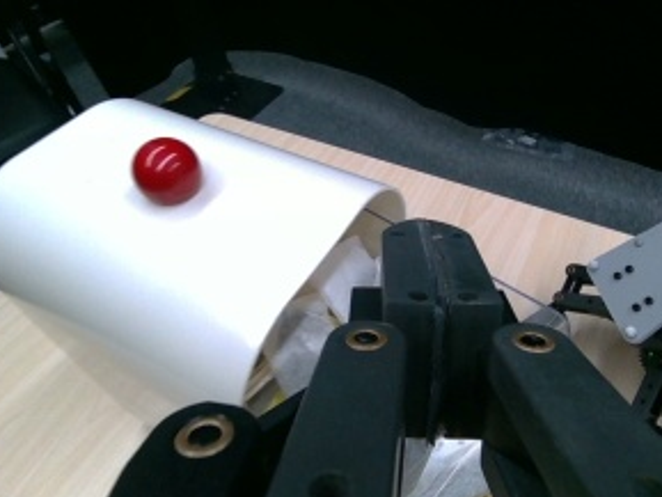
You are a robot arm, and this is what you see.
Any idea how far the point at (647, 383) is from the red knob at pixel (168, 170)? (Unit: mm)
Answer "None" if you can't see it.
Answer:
292
